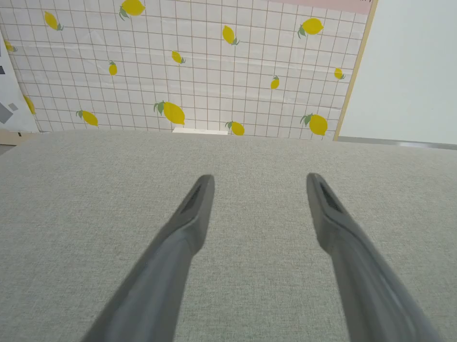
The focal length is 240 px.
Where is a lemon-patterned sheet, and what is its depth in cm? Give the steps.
Pixel: (234, 65)
Edge pixels: (12, 61), (352, 71)
Apparent size = √((352 − 12)² + (71 − 61)²) = 340 px
Real size ≈ 125.5 cm
Distance from the camera = focal length × real size ÷ apparent size = 240 × 125.5 ÷ 340 = 88.6 cm
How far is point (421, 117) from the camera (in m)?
1.167
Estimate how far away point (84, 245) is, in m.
0.227
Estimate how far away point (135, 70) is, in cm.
85.3
